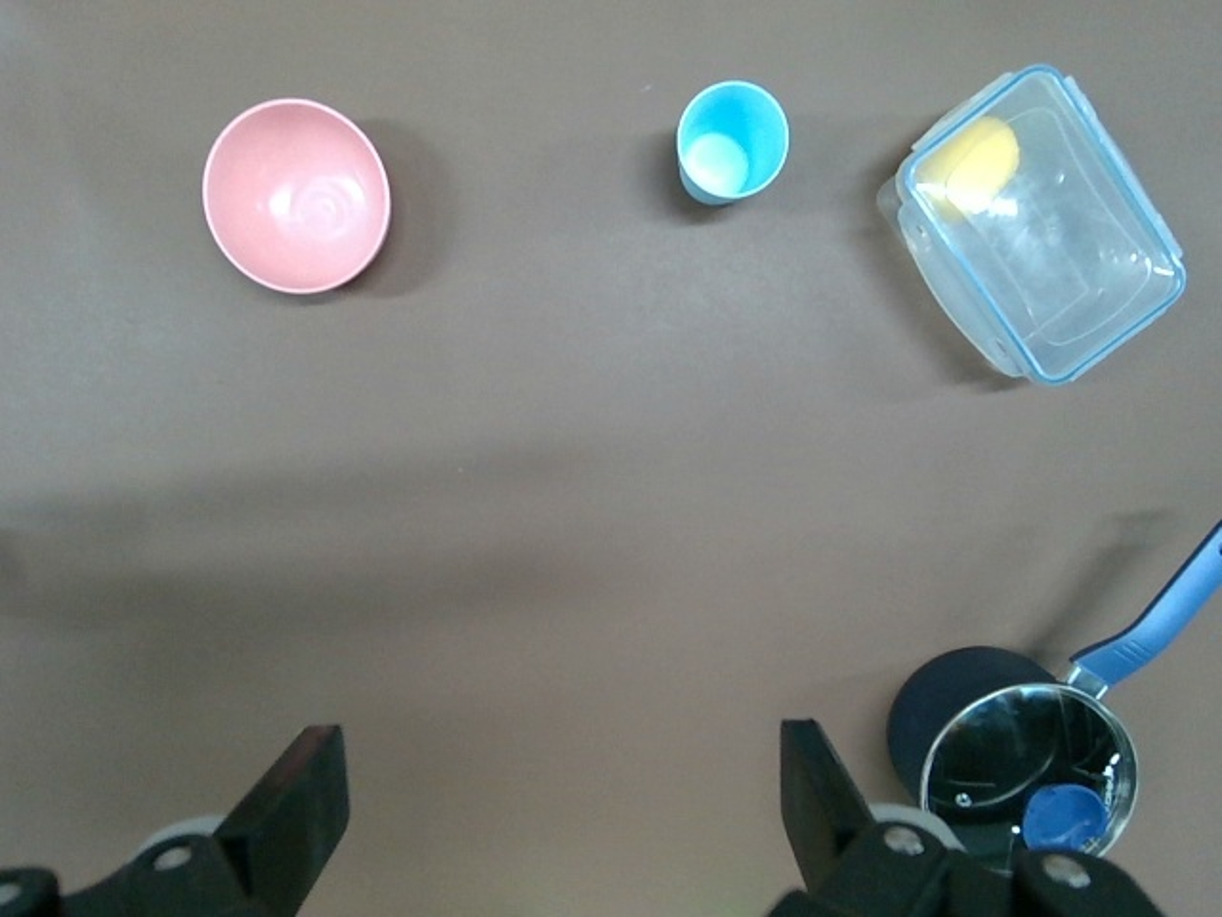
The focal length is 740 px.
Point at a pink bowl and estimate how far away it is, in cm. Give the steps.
Pixel: (294, 176)
Edges: (232, 261), (360, 132)
Apparent span = √((360 - 232)² + (261 - 132)²) = 182 px
True span ≈ 13.5 cm
Distance = focal length · true span / apparent span = 740 · 13.5 / 182 = 54.9 cm
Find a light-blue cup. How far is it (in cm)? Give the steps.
Pixel: (732, 138)
Edges: (724, 83), (741, 197)
Apparent span = √((741 - 724)² + (197 - 83)²) = 115 px
True span ≈ 8.6 cm
Distance = focal length · true span / apparent span = 740 · 8.6 / 115 = 55.3 cm
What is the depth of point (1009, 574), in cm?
63.3
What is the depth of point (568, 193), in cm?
58.1
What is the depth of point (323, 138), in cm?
54.8
